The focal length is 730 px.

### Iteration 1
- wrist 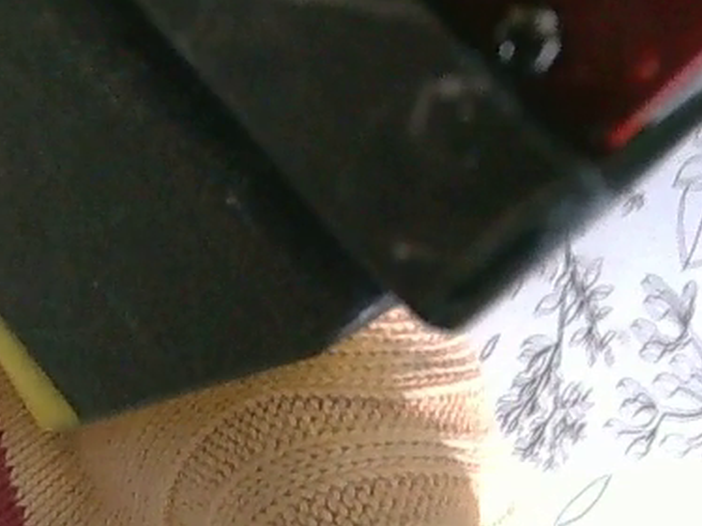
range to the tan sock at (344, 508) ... 0.070 metres.
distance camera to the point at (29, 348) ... 0.070 metres.
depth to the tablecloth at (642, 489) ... 0.131 metres.

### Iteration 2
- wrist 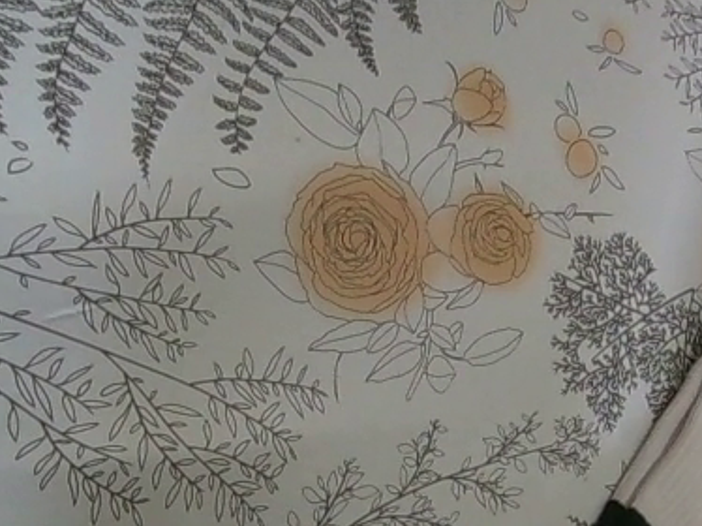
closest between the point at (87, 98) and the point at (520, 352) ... The point at (87, 98).
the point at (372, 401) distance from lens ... 0.185 metres.
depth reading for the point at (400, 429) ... 0.187 metres.

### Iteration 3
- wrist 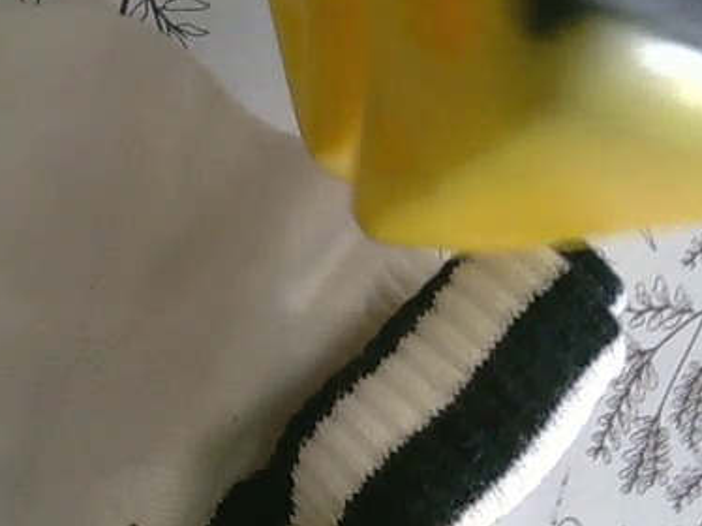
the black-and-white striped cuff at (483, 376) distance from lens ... 0.080 metres.
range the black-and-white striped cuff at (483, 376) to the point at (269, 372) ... 0.037 metres.
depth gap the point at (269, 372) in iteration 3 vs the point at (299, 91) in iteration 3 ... 0.029 metres.

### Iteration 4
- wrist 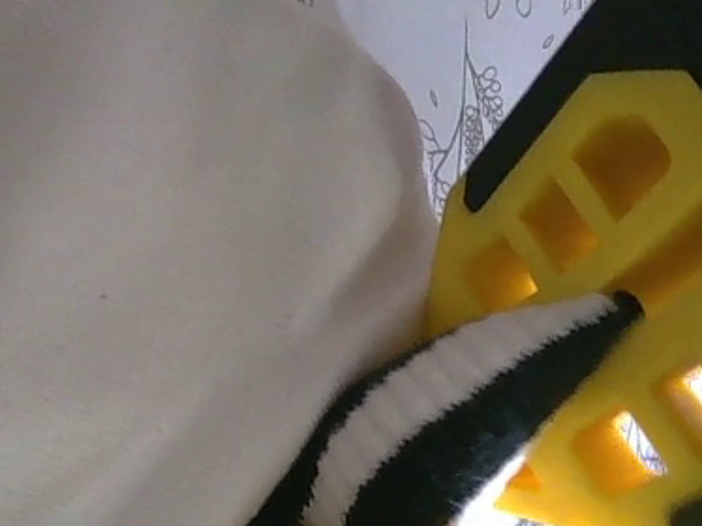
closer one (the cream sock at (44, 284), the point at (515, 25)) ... The cream sock at (44, 284).
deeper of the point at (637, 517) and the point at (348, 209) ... The point at (348, 209).
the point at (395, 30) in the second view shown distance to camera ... 0.203 metres.

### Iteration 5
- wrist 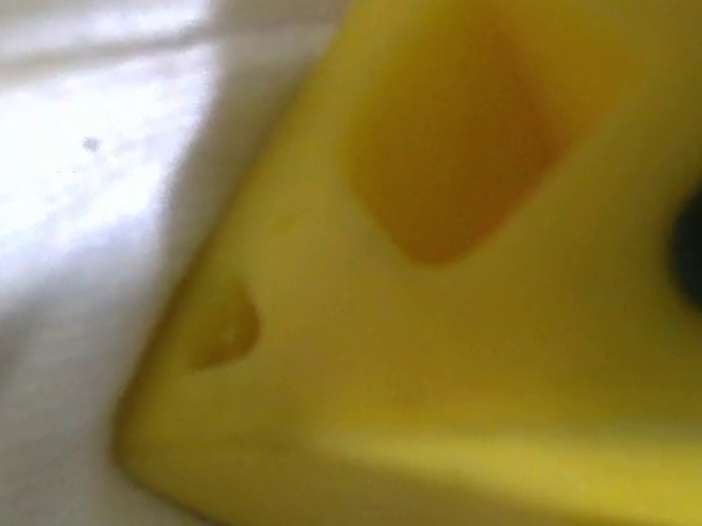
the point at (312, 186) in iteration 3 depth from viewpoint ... 0.120 metres.
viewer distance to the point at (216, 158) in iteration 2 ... 0.177 metres.
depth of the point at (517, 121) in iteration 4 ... 0.095 metres.
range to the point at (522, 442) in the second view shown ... 0.202 metres.
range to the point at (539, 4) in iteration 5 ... 0.028 metres.
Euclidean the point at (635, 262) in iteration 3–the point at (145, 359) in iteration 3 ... 0.095 metres.
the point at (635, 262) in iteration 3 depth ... 0.143 metres.
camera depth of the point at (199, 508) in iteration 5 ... 0.040 metres.
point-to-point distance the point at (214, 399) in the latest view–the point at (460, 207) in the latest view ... 0.014 metres.
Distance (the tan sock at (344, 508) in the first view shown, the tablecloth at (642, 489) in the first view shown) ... 0.084 metres.
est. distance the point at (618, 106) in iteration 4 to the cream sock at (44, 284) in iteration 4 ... 0.070 metres.
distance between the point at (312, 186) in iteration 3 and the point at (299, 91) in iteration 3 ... 0.043 metres.
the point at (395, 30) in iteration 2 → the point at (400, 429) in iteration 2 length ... 0.107 metres.
